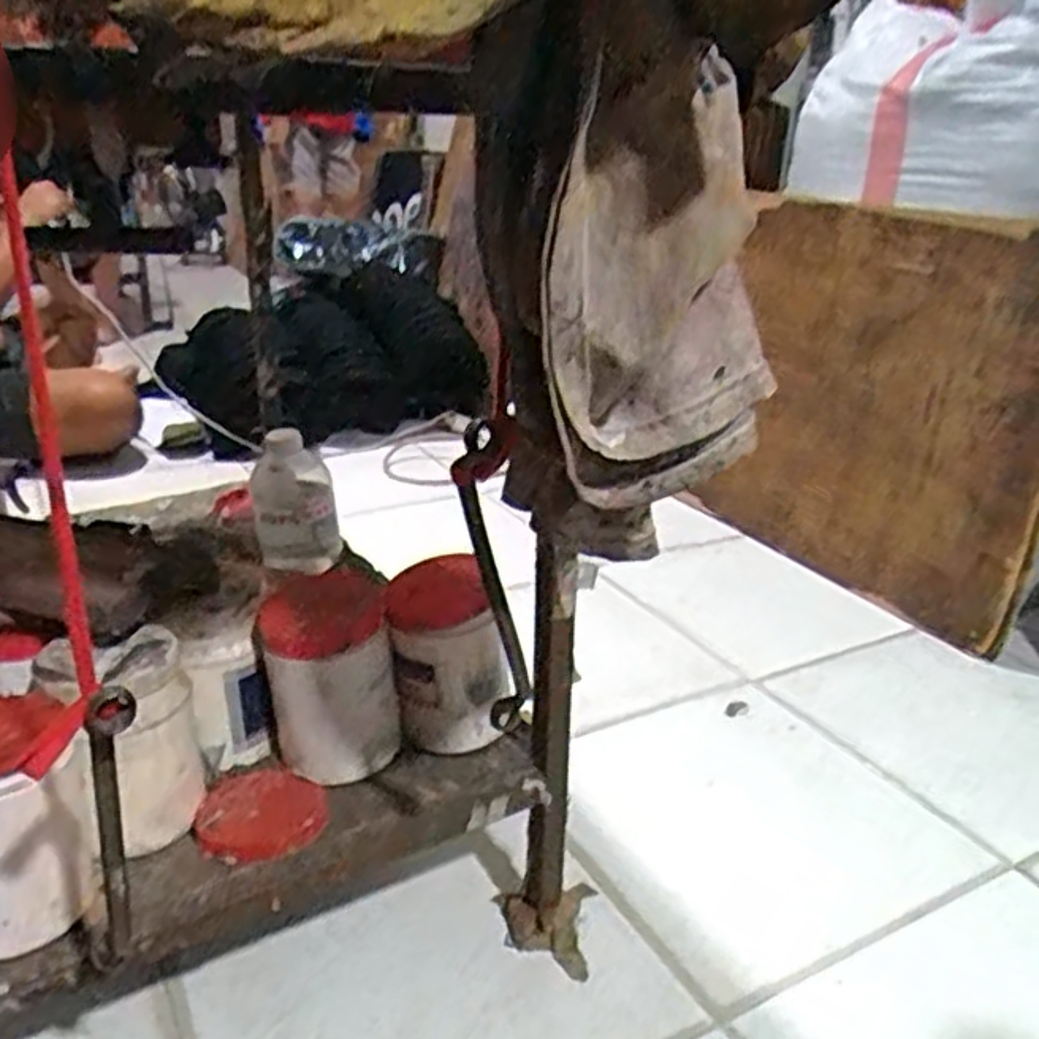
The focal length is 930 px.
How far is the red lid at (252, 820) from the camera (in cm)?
74.2
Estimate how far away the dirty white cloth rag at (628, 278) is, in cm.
40.7
